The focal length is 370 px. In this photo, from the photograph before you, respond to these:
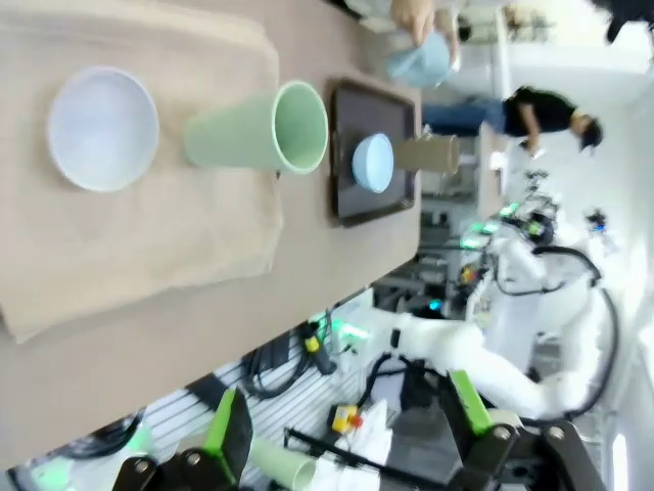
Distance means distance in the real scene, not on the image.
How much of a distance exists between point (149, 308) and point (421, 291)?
223.1 centimetres

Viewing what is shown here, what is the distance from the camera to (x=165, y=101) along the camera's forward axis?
0.395m

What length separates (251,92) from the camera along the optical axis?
51.2 cm

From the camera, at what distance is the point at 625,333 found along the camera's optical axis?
127.34 inches

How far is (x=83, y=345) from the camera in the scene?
34.9 cm

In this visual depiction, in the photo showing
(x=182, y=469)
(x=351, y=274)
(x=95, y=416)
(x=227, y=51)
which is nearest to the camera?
(x=182, y=469)

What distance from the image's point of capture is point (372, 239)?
0.890 metres

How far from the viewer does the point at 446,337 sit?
909 mm

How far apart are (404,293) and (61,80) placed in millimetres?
2569

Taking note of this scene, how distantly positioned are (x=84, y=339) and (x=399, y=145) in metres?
0.735

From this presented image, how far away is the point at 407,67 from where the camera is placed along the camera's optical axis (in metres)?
0.677

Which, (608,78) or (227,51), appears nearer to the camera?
(227,51)

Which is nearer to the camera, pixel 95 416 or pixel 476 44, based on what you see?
pixel 95 416

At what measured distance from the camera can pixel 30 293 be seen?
0.277 meters

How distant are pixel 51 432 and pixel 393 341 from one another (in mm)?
856

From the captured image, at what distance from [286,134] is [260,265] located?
0.229 m

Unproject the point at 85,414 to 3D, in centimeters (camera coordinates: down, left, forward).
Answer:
(19.1, 27.9, 34.8)

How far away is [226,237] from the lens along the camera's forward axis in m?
0.498

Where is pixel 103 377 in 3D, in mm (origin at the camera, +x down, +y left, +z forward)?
(148, 259, 373)

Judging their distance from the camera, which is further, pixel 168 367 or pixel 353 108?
pixel 353 108

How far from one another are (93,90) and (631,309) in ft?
15.824

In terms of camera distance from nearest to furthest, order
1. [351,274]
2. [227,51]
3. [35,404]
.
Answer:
[35,404] < [227,51] < [351,274]

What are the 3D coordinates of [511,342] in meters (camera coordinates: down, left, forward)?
(0.597, -1.287, 2.232)
